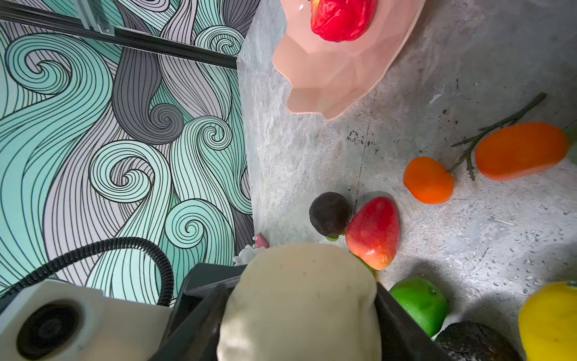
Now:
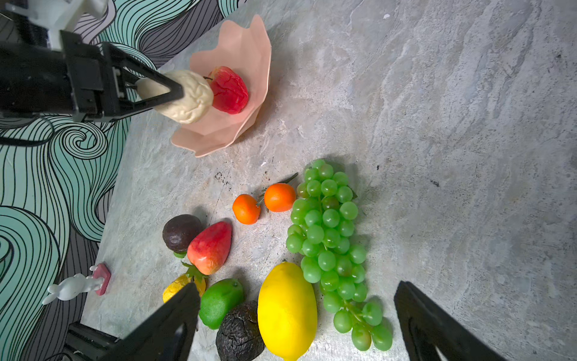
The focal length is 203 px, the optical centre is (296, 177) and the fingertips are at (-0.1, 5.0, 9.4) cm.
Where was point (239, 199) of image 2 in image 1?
[415, 167]
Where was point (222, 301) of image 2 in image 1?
[423, 317]
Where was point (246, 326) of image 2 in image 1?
out of view
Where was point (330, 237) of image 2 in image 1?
out of view
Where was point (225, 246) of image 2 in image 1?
[395, 233]
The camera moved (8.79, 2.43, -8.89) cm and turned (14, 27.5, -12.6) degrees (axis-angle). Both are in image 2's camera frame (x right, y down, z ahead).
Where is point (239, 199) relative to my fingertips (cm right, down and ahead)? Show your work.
Same point in image 1: (415, 167)
Lens distortion: small
Corrected for the turn = (415, 167) rotated by (-14, -27.5, 12.6) degrees = (302, 229)
Disparity in x = 302 − 239 = 63 px
Pixels from centre = 302 − 296 = 6 px
Depth = (focal length × move right − pixels from centre × move ahead) / disparity = (203 × 8.79 − 6 × (-8.89)) / 63 = (1784.37 − (-53.34)) / 63 = 1837.71 / 63 = 29.2 cm
Right of the camera ≈ -8.3 cm
Down from the camera ≈ 2.9 cm
From the fingertips = (right, down, depth) − fingertips = (-8.3, 2.9, 29.2) − (-0.1, 5.0, 9.4) = (-8.2, -2.1, 19.8) cm
If I closed now, would that point be between the fingertips? no
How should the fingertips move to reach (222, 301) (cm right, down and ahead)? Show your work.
Same point in image 1: (423, 317)
Lens distortion: small
Corrected for the turn = (423, 317) rotated by (-14, -27.5, 12.6) degrees = (287, 395)
Disparity in y = 395 − 301 = 94 px
Pixels from centre = 395 − 177 = 218 px
Depth = (focal length × move down − pixels from centre × move ahead) / disparity = (203 × 2.43 − 218 × (-8.89)) / 94 = (493.29 − (-1938.02)) / 94 = 2431.31 / 94 = 25.9 cm
Right of the camera ≈ -9.5 cm
Down from the camera ≈ 14.8 cm
From the fingertips = (right, down, depth) − fingertips = (-9.5, 14.8, 25.9) − (-0.1, 5.0, 9.4) = (-9.4, 9.8, 16.5) cm
If I closed now, would that point be between the fingertips? no
